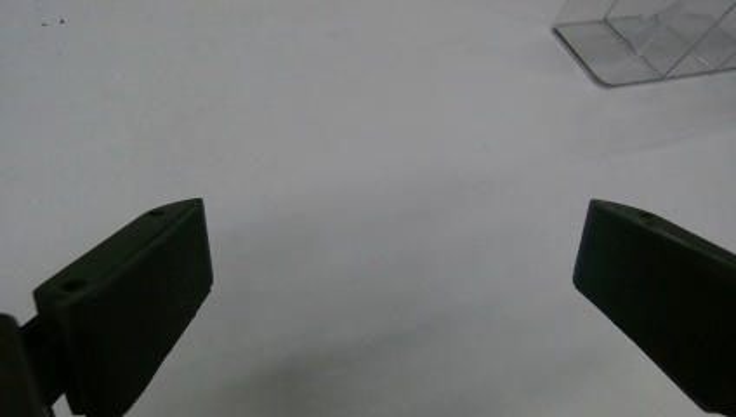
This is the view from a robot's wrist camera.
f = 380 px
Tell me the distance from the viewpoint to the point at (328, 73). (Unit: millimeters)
196

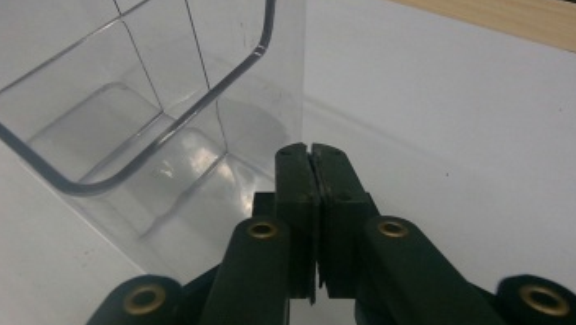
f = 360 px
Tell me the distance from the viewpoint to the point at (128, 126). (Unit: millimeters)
173

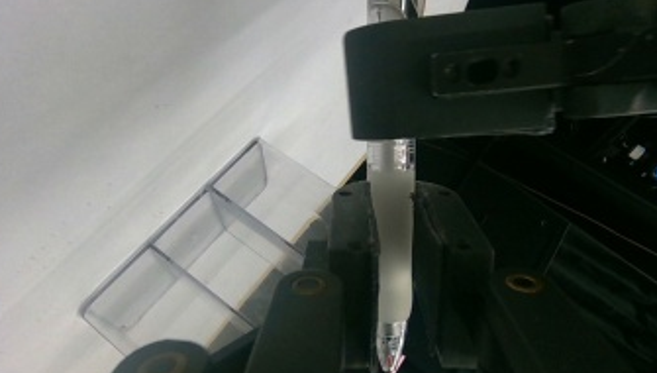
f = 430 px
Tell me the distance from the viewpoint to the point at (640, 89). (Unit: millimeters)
70

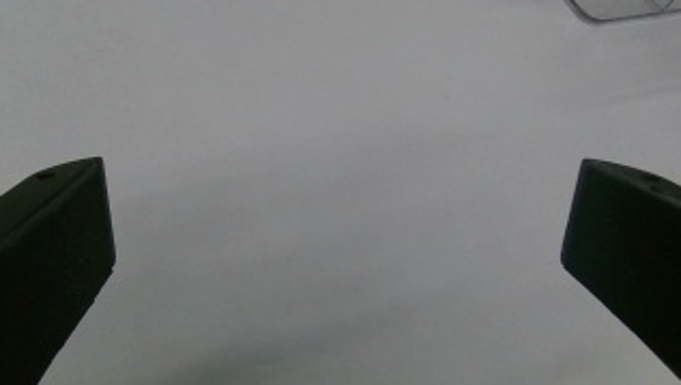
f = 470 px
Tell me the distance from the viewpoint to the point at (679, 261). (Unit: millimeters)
75

